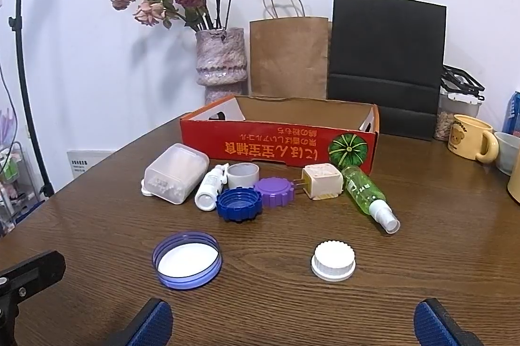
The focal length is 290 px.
Would the yellow mug lead if the yellow mug and the white cap located at [333, 261] got reeled in toward the camera together?
(1) yes
(2) no
Answer: 2
If you cut the photo in half but wanted to keep the green spray bottle located at [367, 195], which half would you throw away, right or left?
(1) right
(2) left
Answer: 2
Placing cropped thumbnails of the yellow mug and the purple cap located at [273, 191] side by side in their original left-to-right order, which would be at the right end, the yellow mug or the purple cap located at [273, 191]?
(1) the purple cap
(2) the yellow mug
Answer: 2
Suppose the yellow mug was accidentally set down in the wide blue-rimmed lid's spot. To return it, should it go right or left in this view?
(1) left
(2) right
Answer: 2
To crop this photo so the dark blue cap located at [239, 204] is cut out but the white cap located at [333, 261] stays in, which side should be trimmed: left or right?
(1) left
(2) right
Answer: 1
If a marble started at the green spray bottle located at [367, 195] and rolled straight toward the left edge of the photo, would it cross the photo's centre line?
(1) yes
(2) no
Answer: 1
